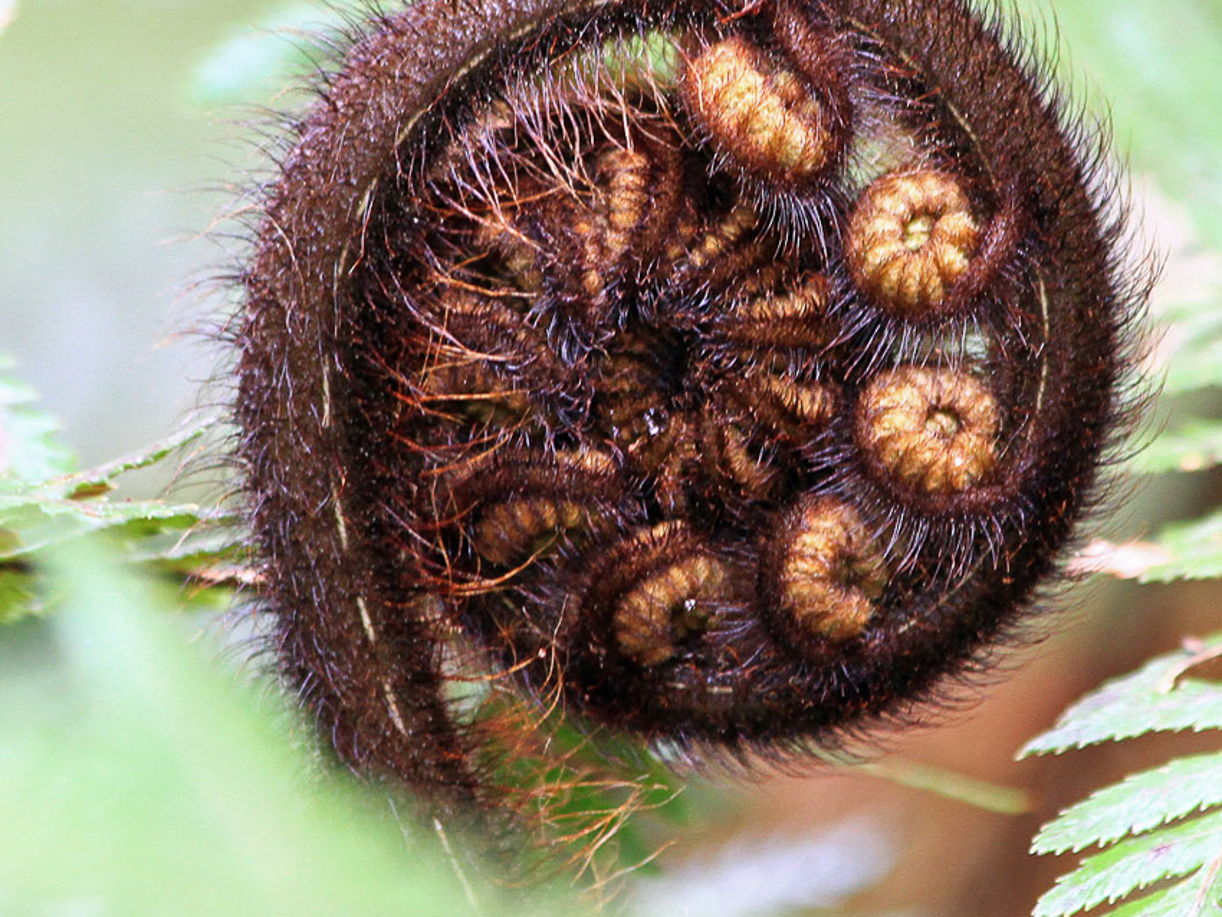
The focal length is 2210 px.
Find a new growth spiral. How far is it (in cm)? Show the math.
Position in the image: (672, 334)
Edge pixels: (295, 682), (1005, 38)
Apparent span = √((1005 − 295)² + (682 − 38)²) = 959 px
Physical span ≈ 6.7 cm
Depth = focal length × physical span ÷ apparent span = 2210 × 6.7 ÷ 959 = 15.4 cm
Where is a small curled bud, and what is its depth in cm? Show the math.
Position in the image: (759, 111)
Edge pixels: (696, 56), (824, 167)
Apparent span = √((824 − 696)² + (167 − 56)²) = 169 px
Physical span ≈ 1.2 cm
Depth = focal length × physical span ÷ apparent span = 2210 × 1.2 ÷ 169 = 15.7 cm
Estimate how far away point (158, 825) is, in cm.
10.6
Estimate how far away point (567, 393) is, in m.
0.16
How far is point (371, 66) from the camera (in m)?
0.15
